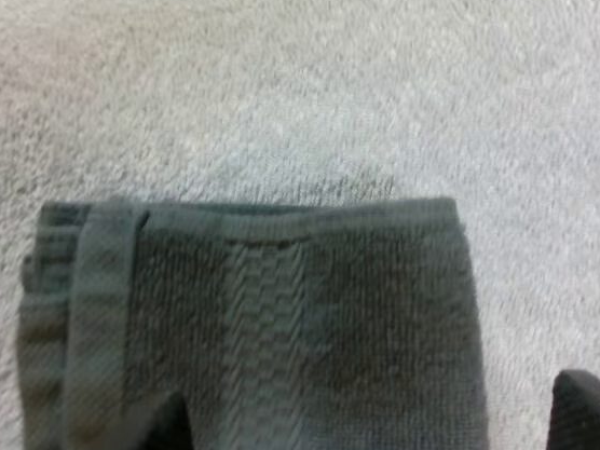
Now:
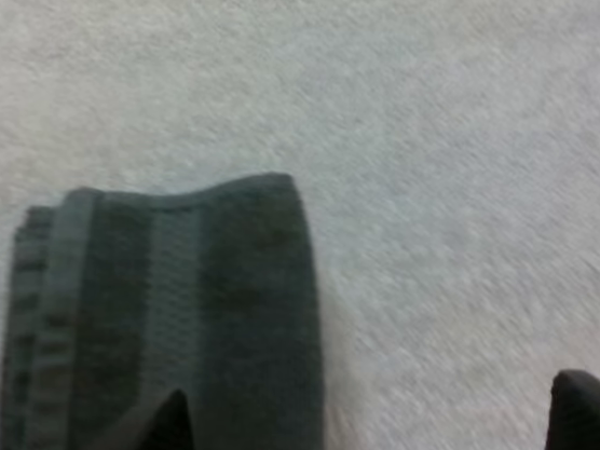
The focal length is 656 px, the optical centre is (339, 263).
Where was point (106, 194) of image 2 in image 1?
[154, 215]
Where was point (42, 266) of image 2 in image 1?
[64, 334]
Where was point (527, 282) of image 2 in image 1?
out of view
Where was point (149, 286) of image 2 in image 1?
[225, 366]
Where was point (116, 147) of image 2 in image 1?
[165, 97]
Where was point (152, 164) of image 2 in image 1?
[222, 129]
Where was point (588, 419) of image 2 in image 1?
on the gripper
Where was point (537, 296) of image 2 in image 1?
out of view
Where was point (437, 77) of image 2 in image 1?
out of view
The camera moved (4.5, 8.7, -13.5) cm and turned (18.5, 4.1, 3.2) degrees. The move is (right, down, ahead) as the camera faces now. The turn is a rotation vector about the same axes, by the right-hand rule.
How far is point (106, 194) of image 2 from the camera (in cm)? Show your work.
Match in image 1: (154, 215)
Lens distortion: small
Corrected for the turn = (154, 215) rotated by (-18.5, -4.1, -3.2) degrees = (99, 444)
Parallax in y = 444 − 194 = 250 px
Pixels from centre = 444 − 263 = 181 px
Depth = (focal length × move down − pixels from centre × move ahead) ÷ parallax = (656 × 8.7 − 181 × (-13.5)) ÷ 250 = (5707.2 − (-2443.5)) ÷ 250 = 8150.7 ÷ 250 = 32.6 cm
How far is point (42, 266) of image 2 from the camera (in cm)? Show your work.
Match in image 1: (64, 334)
Lens distortion: small
Corrected for the turn = (64, 334) rotated by (-18.5, -4.1, -3.2) degrees = (-13, 591)
Parallax in y = 591 − 266 = 325 px
Pixels from centre = 591 − 263 = 328 px
Depth = (focal length × move down − pixels from centre × move ahead) ÷ parallax = (656 × 8.7 − 328 × (-13.5)) ÷ 325 = (5707.2 − (-4428)) ÷ 325 = 10135.2 ÷ 325 = 31.2 cm
